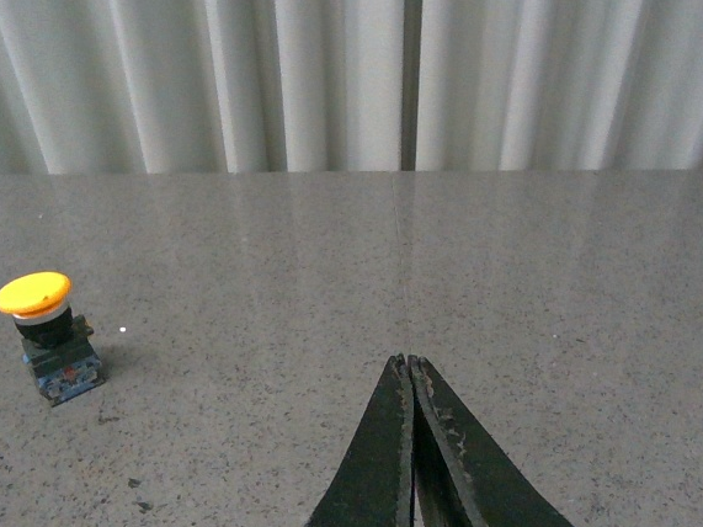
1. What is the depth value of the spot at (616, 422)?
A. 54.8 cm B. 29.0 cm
B
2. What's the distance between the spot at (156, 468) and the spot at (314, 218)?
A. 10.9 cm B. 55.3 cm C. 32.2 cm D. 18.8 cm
C
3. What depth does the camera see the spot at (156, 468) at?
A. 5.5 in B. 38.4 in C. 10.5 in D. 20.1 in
C
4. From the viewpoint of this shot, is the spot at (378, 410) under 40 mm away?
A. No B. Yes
A
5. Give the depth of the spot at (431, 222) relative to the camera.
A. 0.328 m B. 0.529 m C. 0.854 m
B
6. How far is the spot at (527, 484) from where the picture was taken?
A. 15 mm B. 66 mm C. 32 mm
B
